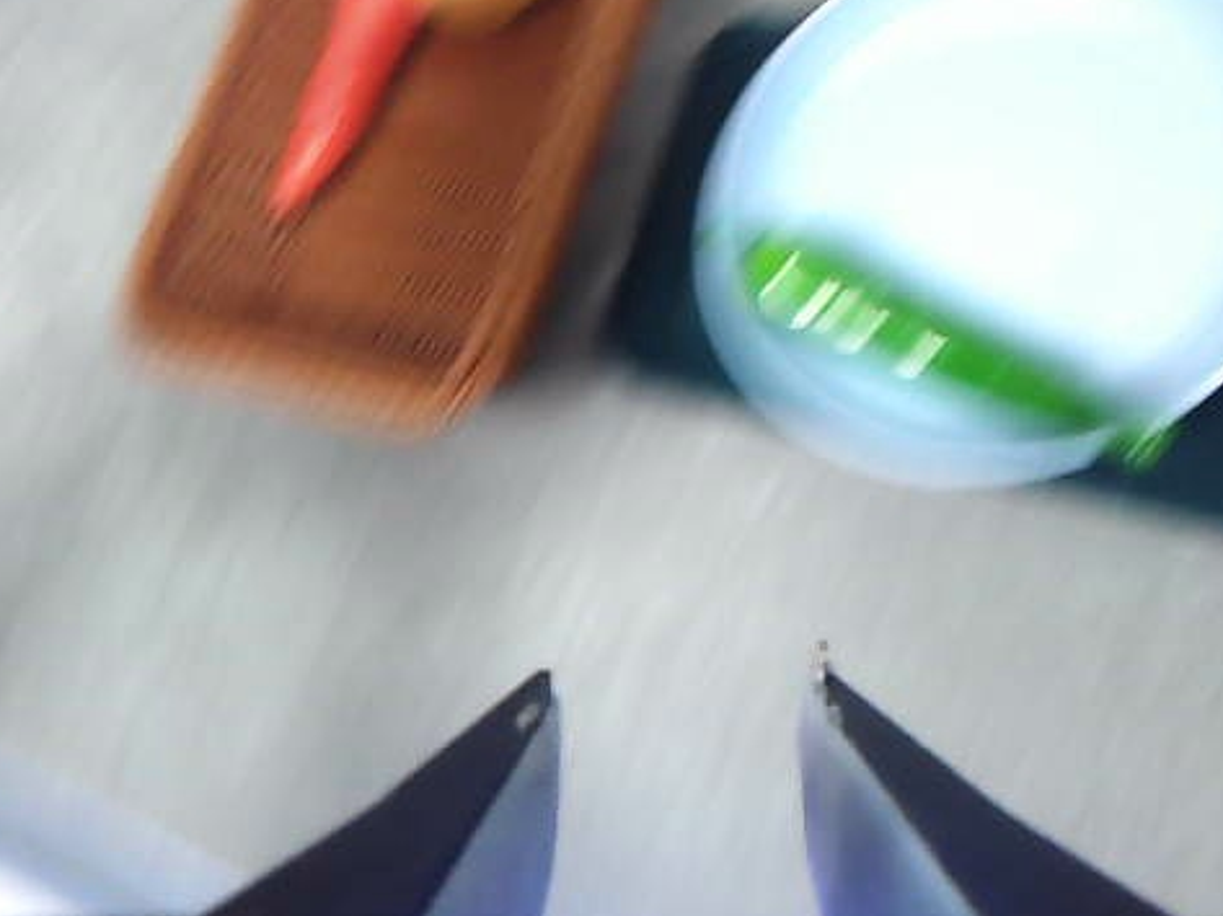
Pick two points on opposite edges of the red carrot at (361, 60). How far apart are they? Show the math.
Physical span: about 3.1 cm
Edges: (322, 48), (394, 71)
Span in pixels = sqrt((394 - 322)^2 + (71 - 48)^2) = 76 px
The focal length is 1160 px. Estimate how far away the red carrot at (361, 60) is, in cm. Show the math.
Depth = focal length * physical span / span in pixels = 1160 * 3.1 / 76 = 47.3 cm
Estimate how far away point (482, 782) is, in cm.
10.0
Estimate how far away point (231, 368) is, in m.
0.457
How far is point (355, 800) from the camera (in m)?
0.452
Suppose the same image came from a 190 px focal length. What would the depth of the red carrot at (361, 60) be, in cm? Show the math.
Depth = focal length * physical span / span in pixels = 190 * 3.1 / 76 = 7.8 cm
